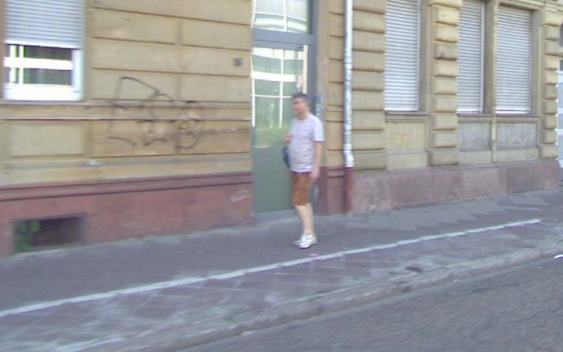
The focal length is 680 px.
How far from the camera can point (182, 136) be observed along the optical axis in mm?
7986

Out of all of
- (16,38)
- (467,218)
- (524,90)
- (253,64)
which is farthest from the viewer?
(524,90)

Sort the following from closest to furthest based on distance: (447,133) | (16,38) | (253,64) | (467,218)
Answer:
(16,38) < (253,64) < (467,218) < (447,133)

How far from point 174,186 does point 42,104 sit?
175 cm

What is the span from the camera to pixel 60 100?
701cm

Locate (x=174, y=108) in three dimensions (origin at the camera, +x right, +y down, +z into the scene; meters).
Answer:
(-1.24, -0.76, 7.89)

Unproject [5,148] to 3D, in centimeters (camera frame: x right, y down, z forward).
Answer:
(-271, -27, 675)

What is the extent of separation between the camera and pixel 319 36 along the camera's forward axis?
9425 mm

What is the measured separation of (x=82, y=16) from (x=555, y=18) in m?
9.48

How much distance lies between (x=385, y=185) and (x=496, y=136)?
3.18m

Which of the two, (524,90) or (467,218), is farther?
(524,90)

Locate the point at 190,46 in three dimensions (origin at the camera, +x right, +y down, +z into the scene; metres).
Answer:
(-1.07, -1.47, 7.96)

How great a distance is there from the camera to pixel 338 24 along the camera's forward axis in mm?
9445

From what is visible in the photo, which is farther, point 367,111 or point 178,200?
point 367,111

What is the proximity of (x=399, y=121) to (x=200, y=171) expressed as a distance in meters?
3.70

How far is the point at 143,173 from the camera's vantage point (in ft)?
25.2

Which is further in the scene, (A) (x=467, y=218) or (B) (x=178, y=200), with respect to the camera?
(A) (x=467, y=218)

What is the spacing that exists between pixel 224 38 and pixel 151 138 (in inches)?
60.0

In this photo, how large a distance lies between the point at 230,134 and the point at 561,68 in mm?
8682

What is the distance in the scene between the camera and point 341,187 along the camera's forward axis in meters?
9.60

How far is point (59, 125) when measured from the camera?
7.05 metres

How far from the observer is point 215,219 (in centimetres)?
828

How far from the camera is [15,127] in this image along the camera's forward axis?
677cm
